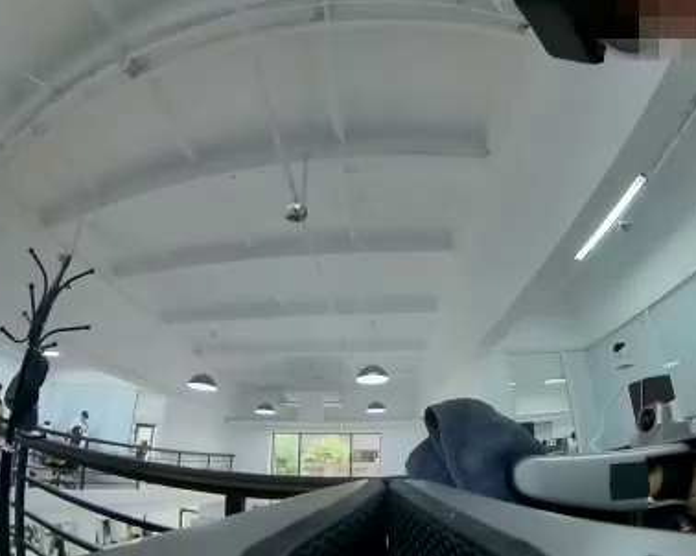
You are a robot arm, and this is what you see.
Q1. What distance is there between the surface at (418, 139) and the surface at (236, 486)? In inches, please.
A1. Approximately 144.8 in

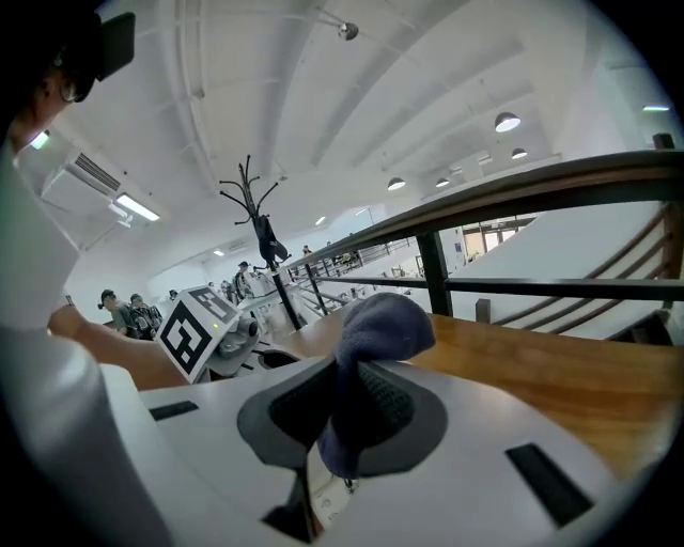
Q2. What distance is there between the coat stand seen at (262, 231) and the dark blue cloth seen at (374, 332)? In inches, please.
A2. Approximately 39.8 in

